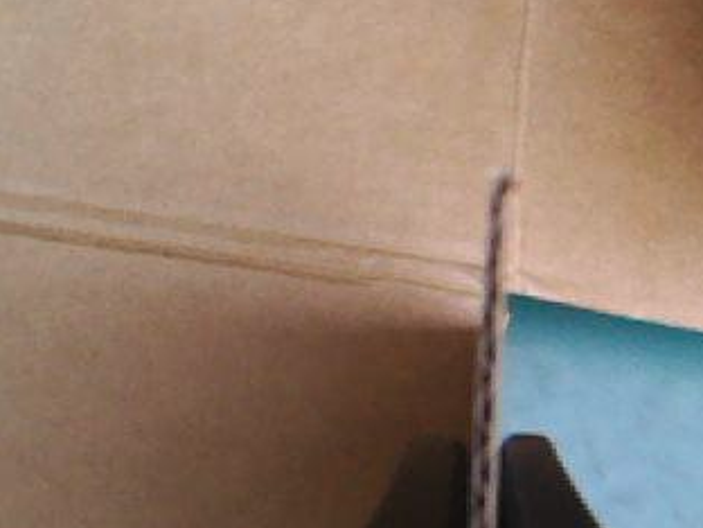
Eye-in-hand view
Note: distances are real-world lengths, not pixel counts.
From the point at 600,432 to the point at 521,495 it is 4.6 inches.
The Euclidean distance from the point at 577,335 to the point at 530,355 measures 0.4 inches.
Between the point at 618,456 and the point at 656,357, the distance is 0.8 inches.
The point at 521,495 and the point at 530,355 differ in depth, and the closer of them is the point at 521,495.
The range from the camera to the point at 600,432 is 8.4 inches.
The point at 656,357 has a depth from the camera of 8.6 inches.
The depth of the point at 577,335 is 8.4 inches.
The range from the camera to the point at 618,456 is 8.4 inches.
